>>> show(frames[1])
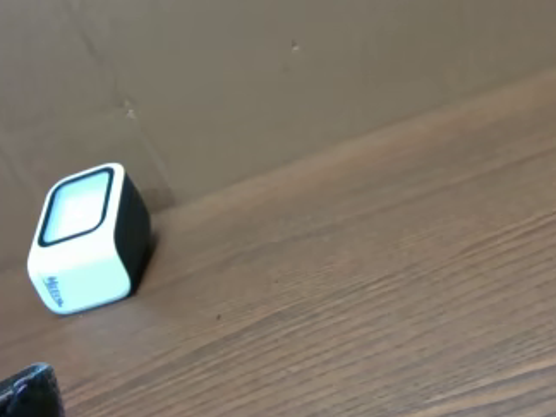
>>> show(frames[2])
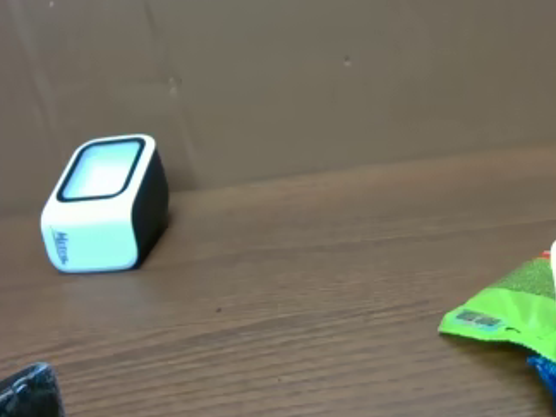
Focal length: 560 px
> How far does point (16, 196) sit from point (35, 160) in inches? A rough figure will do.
2
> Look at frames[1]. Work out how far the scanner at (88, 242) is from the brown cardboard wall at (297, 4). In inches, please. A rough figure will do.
12
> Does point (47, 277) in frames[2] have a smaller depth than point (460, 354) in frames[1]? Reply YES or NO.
NO
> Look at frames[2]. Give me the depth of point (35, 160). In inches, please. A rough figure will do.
27
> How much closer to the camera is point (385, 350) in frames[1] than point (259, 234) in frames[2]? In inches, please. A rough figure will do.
7
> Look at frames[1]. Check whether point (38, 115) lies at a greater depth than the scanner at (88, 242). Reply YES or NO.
YES
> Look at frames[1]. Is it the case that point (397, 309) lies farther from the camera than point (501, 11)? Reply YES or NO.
NO
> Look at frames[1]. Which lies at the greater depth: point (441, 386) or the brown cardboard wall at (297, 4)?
brown cardboard wall at (297, 4)
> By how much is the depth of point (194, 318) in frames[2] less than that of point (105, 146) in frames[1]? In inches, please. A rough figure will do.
8
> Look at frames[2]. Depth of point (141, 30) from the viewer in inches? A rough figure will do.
23
